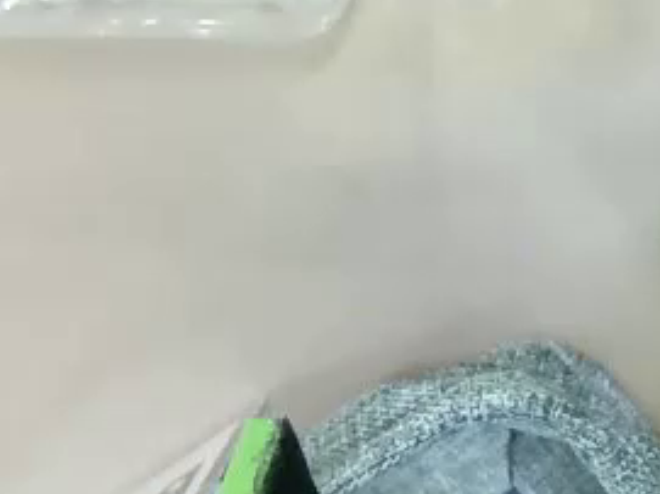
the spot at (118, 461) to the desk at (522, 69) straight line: 18.7 centimetres
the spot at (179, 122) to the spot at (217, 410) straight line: 9.4 centimetres
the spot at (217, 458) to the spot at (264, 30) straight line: 13.5 centimetres
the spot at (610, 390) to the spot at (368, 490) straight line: 9.3 centimetres
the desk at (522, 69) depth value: 24.8 centimetres
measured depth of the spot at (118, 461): 29.6 centimetres
